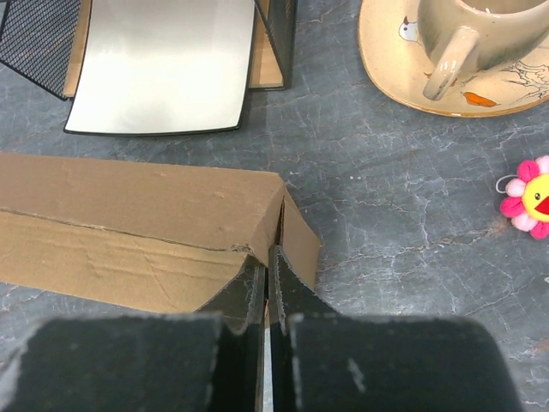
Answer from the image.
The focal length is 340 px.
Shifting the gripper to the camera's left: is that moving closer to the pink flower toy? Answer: no
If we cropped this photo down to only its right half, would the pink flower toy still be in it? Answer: yes
